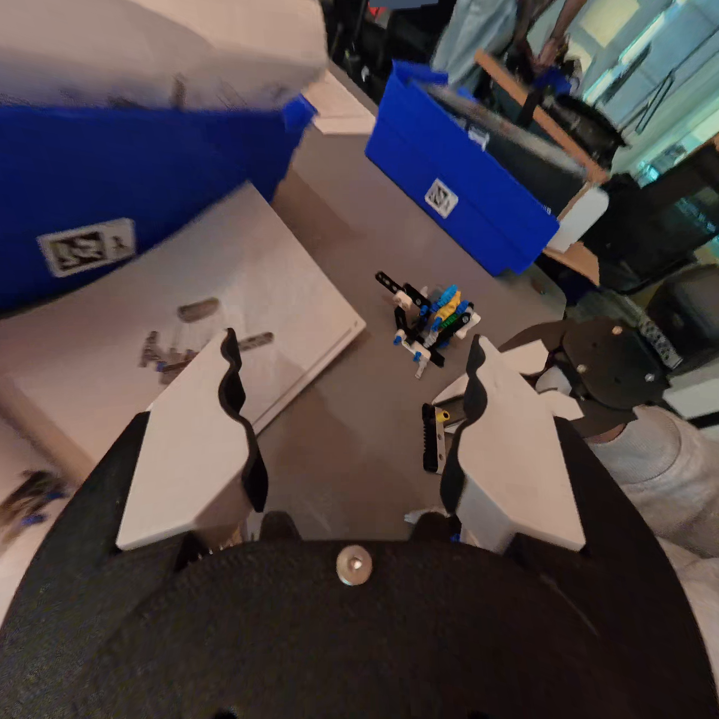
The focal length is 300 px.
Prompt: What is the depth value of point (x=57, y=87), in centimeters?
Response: 10

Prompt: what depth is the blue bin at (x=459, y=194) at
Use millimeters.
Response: 404

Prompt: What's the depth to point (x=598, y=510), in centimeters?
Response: 6

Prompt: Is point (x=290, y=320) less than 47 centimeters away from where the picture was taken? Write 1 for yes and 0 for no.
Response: 1

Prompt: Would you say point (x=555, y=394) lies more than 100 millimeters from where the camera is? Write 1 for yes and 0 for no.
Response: 1

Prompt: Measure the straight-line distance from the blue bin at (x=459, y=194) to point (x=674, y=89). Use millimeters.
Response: 6276

